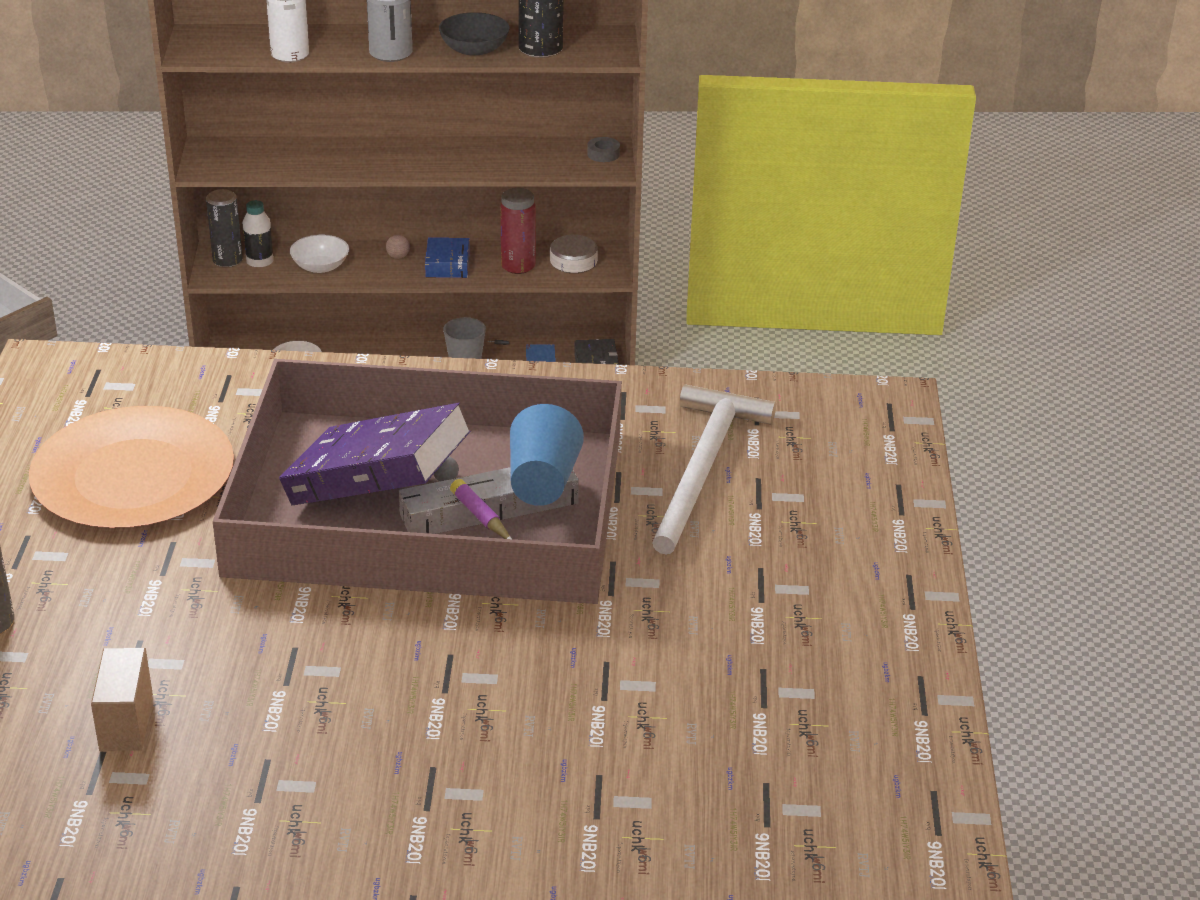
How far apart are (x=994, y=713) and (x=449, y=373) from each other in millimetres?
1191

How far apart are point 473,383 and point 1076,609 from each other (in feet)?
4.475

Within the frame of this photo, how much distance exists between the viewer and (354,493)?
7.204 ft

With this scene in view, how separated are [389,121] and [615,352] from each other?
0.595 meters

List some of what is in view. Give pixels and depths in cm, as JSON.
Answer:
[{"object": "block", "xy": [122, 699], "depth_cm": 192.1}, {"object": "ball", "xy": [447, 470], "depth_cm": 227.5}]

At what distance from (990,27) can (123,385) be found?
269.9 centimetres

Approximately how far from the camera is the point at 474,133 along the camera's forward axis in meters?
3.626

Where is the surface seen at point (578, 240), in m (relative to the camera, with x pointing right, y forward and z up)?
(-0.039, 3.696, 0.377)

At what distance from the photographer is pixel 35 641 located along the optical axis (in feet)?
6.812

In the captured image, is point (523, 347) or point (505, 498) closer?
point (505, 498)

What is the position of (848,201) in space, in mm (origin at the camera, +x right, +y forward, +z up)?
(456, 3769, 456)

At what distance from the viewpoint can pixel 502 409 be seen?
93.14 inches

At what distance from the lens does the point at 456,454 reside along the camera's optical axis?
7.666 ft

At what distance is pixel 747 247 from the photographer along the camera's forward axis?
3.838 m

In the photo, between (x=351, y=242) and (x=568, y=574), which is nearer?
(x=568, y=574)

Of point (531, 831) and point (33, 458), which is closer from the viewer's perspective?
point (531, 831)

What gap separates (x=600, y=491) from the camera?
228.7cm

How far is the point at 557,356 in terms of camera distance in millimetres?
3840
